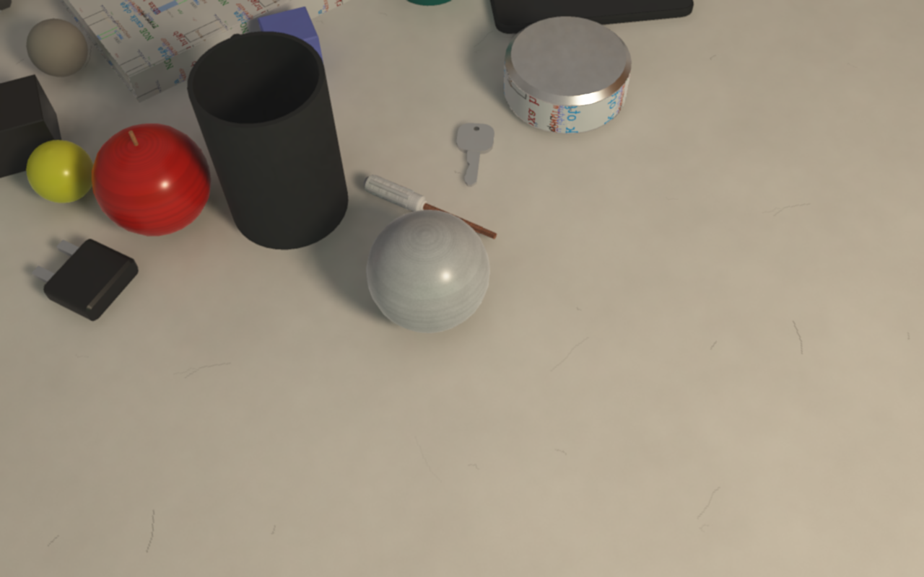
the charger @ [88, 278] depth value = 543 mm
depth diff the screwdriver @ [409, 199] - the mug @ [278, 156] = 76 mm
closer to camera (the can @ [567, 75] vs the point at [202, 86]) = the point at [202, 86]
